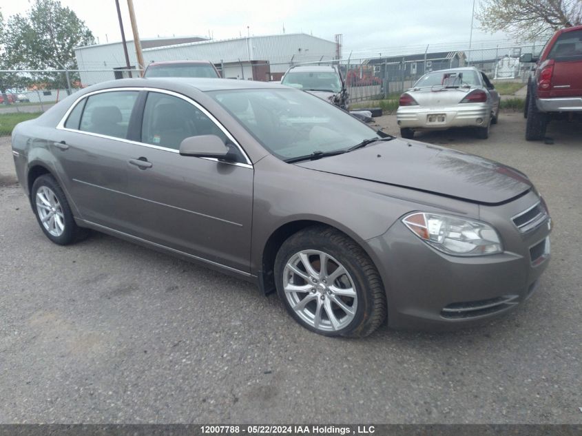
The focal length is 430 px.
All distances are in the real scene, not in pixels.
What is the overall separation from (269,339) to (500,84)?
860 inches

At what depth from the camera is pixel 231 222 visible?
2891 millimetres

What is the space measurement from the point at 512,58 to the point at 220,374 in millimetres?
19915

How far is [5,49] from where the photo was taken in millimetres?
41219

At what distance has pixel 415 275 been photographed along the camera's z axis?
7.51 feet

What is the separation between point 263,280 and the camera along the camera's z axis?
9.46 feet

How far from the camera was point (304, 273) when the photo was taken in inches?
108

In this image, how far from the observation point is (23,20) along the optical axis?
1694 inches

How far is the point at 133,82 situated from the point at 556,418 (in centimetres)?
366

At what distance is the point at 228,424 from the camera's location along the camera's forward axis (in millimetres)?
2084

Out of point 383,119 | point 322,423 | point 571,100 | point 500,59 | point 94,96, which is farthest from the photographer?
point 500,59

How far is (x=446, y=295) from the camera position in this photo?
2277 mm

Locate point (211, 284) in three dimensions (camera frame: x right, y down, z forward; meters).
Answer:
(-0.63, 0.53, 3.45)

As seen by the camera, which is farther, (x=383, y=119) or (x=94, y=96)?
(x=383, y=119)

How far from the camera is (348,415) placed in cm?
211

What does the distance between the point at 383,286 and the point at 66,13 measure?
54.9 meters

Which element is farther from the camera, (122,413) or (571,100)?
(571,100)

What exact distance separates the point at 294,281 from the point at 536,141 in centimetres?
758

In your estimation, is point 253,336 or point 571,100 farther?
point 571,100

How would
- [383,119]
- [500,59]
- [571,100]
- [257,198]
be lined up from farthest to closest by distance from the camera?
[500,59]
[383,119]
[571,100]
[257,198]

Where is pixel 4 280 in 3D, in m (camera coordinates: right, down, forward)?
(-2.42, 0.53, 3.65)

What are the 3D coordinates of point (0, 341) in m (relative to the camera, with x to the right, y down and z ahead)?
(-1.88, 0.80, 2.80)

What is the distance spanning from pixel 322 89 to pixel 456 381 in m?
8.74
